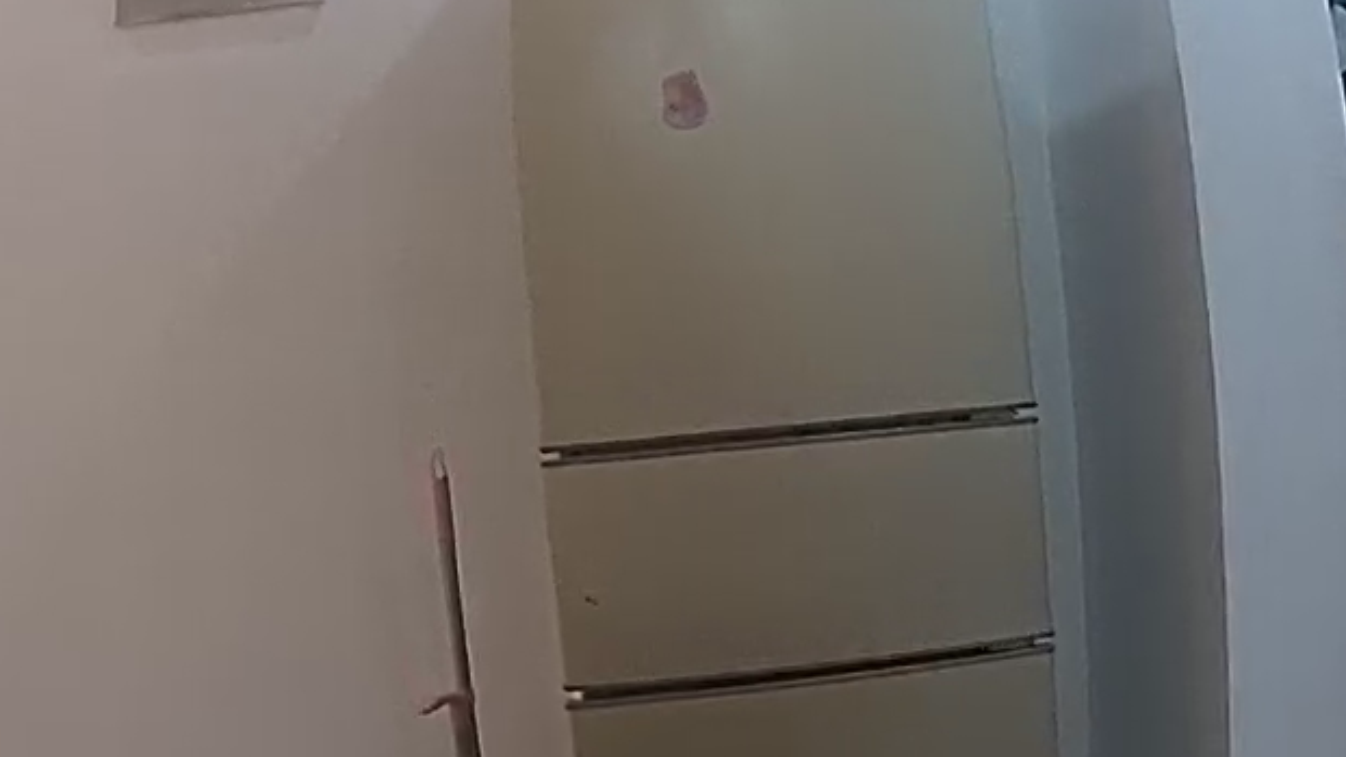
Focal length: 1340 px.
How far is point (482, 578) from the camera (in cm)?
164.9
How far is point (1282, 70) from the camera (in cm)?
149.2
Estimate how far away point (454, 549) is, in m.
1.56
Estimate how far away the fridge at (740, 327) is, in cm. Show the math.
Actual size ≈ 50.8 cm
Edge pixels: (537, 343), (1021, 305)
Size in the image = √((1021 - 537)² + (343 - 305)²) = 485 px
Depth = focal length · actual size / size in the image = 1340 · 50.8 / 485 = 140.4 cm
